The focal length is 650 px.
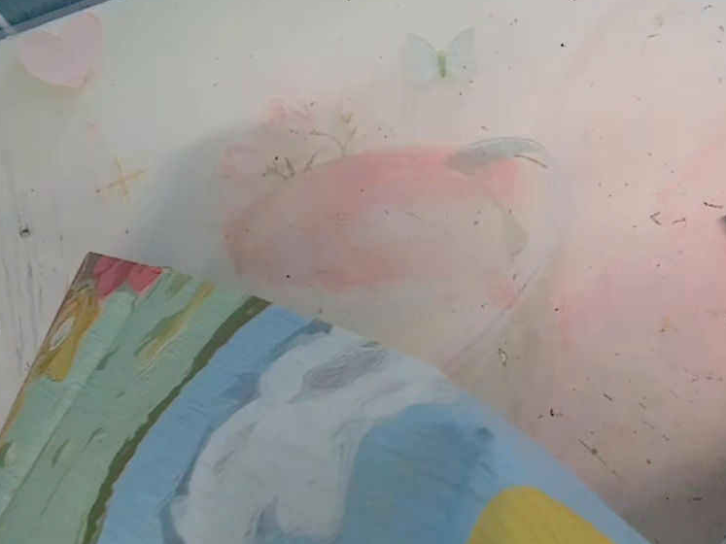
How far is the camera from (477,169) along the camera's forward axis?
0.367 m

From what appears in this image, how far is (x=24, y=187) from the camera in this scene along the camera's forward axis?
0.406 metres

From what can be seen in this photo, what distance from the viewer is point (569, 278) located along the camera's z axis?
339 millimetres

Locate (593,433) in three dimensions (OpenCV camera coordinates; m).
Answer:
(0.115, 0.077, 0.310)

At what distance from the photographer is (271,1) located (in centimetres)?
42.4

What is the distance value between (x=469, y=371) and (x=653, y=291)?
103 mm

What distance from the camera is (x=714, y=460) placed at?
0.976 feet

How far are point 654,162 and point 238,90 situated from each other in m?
0.241

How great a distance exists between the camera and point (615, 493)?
0.299 meters

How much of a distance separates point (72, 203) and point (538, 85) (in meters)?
0.274

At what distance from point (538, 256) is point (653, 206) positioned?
0.067 metres

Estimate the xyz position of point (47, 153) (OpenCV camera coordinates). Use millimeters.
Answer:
(-183, -61, 411)

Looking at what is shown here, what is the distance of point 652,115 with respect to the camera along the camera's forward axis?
0.363 m

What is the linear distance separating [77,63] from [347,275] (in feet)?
0.704

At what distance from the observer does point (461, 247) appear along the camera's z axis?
1.159ft

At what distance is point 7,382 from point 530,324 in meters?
0.282

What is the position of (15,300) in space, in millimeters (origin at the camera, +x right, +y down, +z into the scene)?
(-192, 18, 382)

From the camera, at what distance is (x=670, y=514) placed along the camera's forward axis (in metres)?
0.293
